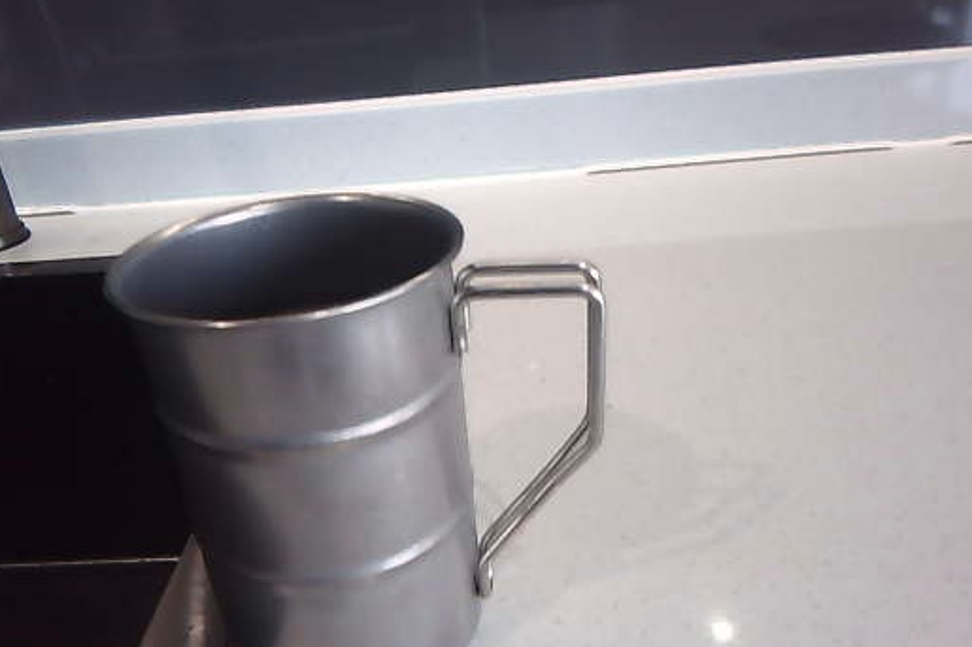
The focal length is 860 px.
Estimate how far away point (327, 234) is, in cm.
21.4
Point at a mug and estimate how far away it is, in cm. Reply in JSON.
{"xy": [301, 323], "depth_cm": 15.5}
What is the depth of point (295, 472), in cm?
17.2
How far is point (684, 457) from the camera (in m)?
0.286
